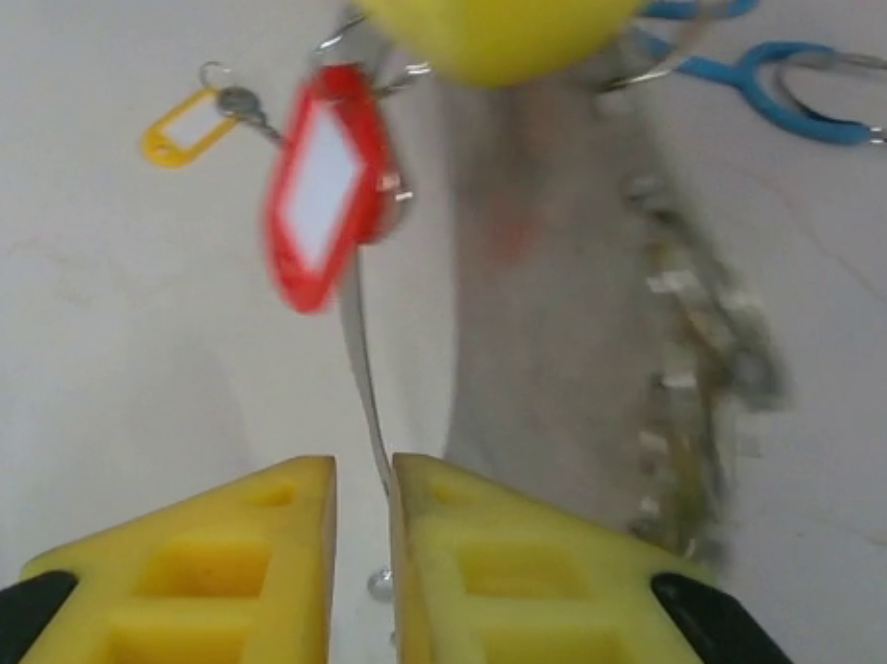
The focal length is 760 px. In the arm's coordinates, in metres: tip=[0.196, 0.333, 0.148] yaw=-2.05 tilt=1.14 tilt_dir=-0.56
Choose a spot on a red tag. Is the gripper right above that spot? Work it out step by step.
Red tag: pixel (326, 208)
Spot straight below the gripper: (278, 661)
Gap right in the image ≈ -0.006 m (as if seen from straight overhead; perspective puts the point's pixel right of the landing spot)
Gap up in the image ≈ 0.038 m
Image right, in the arm's axes = (cos(yaw), sin(yaw)) = (cos(-2.05), sin(-2.05)) = (-0.461, -0.887)
Image up, in the arm's axes = (-sin(yaw), cos(yaw)) = (0.887, -0.461)
Move = gap right × image right + gap up × image up = -0.006 × (-0.461, -0.887) + 0.038 × (0.887, -0.461) = (0.036, -0.012) m
New position = tip + move = (0.196, 0.333) + (0.036, -0.012) = (0.232, 0.321) m
Distance to move = √(0.036² + (-0.012)²) = 0.038 m
Lined up (within 0.02 m)? 0.038 ≥ 0.02, so no
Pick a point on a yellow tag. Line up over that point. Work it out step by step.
Yellow tag: pixel (176, 141)
Spot straight below the gripper: (278, 661)
Gap right in the image ≈ -0.054 m
Gap up in the image ≈ 0.182 m
Image right, in the arm's axes = (cos(yaw), sin(yaw)) = (cos(-2.05), sin(-2.05)) = (-0.461, -0.887)
Image up, in the arm's axes = (-sin(yaw), cos(yaw)) = (0.887, -0.461)
Move = gap right × image right + gap up × image up = -0.054 × (-0.461, -0.887) + 0.182 × (0.887, -0.461) = (0.186, -0.036) m
New position = tip + move = (0.196, 0.333) + (0.186, -0.036) = (0.382, 0.297) m
Distance to move = √(0.186² + (-0.036)²) = 0.189 m
Lined up before moving (within 0.02 m)? 0.189 ≥ 0.02, so no
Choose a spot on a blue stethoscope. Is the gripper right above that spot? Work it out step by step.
Blue stethoscope: pixel (784, 108)
Spot straight below the gripper: (278, 661)
Gap right in the image ≈ 0.229 m
Gap up in the image ≈ 0.241 m
Image right, in the arm's axes = (cos(yaw), sin(yaw)) = (cos(-2.05), sin(-2.05)) = (-0.461, -0.887)
Image up, in the arm's axes = (-sin(yaw), cos(yaw)) = (0.887, -0.461)
Move = gap right × image right + gap up × image up = 0.229 × (-0.461, -0.887) + 0.241 × (0.887, -0.461) = (0.108, -0.314) m
New position = tip + move = (0.196, 0.333) + (0.108, -0.314) = (0.304, 0.019) m
Distance to move = √(0.108² + (-0.314)²) = 0.332 m
Lined up (within 0.02 m)? 0.332 ≥ 0.02, so no
